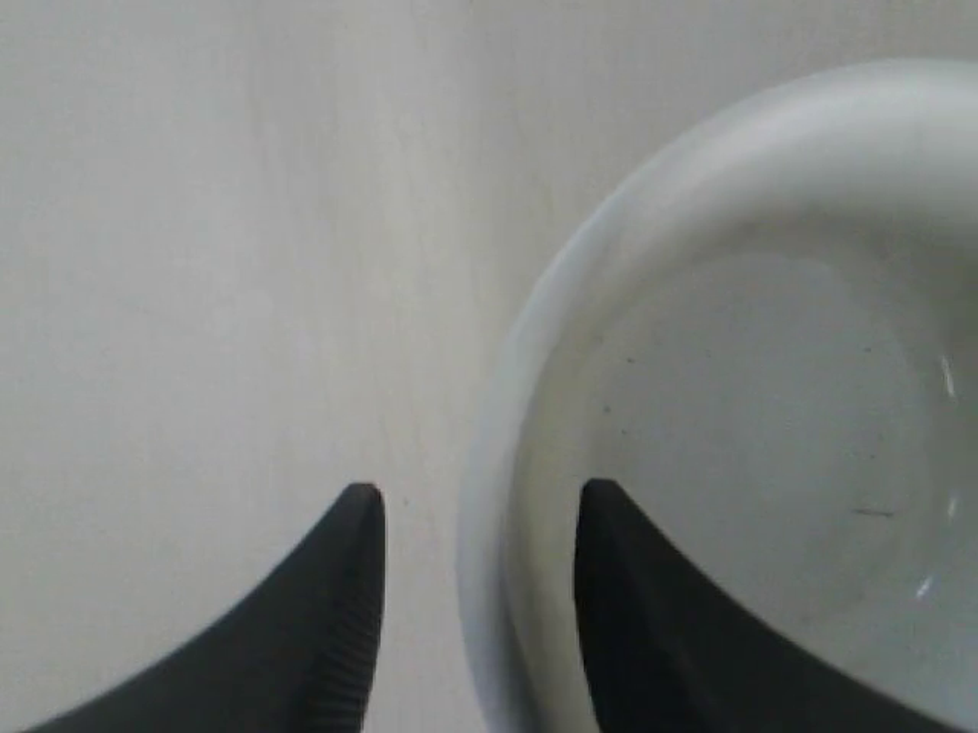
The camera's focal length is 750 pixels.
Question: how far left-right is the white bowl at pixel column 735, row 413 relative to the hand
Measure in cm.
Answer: Should be 5.2 centimetres right.

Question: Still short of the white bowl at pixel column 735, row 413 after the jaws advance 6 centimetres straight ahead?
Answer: No

